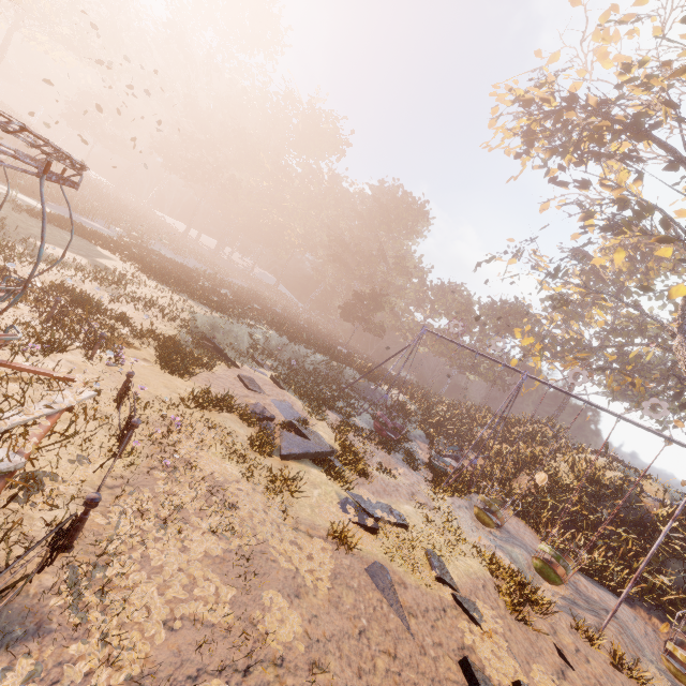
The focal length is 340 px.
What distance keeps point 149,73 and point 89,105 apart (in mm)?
12700

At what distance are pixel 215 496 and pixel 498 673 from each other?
6035 mm

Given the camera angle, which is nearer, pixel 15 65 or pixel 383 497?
pixel 383 497

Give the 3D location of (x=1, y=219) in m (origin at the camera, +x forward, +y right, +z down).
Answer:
(14.30, -14.23, -5.16)

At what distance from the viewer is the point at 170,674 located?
3402 millimetres

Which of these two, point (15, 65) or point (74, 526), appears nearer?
point (74, 526)

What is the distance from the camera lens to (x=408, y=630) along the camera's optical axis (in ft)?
20.0

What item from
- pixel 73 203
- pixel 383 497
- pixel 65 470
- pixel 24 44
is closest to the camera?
pixel 65 470

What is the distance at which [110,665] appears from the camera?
10.5 feet

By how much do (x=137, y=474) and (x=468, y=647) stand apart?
22.5ft

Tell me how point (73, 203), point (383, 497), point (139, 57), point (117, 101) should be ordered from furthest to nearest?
point (117, 101), point (139, 57), point (73, 203), point (383, 497)

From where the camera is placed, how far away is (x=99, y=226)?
96.1 feet

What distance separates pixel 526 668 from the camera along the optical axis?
22.3 ft

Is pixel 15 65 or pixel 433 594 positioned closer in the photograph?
pixel 433 594

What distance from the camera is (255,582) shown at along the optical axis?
16.1ft

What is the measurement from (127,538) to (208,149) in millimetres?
57707

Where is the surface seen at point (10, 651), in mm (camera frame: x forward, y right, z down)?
(2877, -2792, 2585)

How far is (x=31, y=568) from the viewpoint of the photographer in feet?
11.9

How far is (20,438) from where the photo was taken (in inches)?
203

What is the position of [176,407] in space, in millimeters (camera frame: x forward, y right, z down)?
(8516, -4138, 1610)

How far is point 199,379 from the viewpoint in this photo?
11.9 metres

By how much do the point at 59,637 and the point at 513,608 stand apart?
9.21 meters

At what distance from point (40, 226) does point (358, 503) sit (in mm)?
20430
